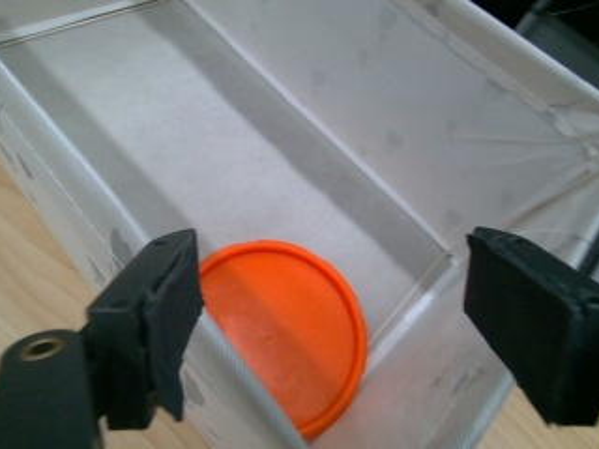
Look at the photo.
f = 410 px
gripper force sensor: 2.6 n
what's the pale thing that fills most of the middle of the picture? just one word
box
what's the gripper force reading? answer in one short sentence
the gripper force reads 2.6 n.
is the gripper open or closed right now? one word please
open
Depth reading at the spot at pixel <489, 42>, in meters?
Around 0.281 m.
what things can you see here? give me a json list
["orange round disc", "white fabric-like box", "black gripper fingers", "light wood surface"]
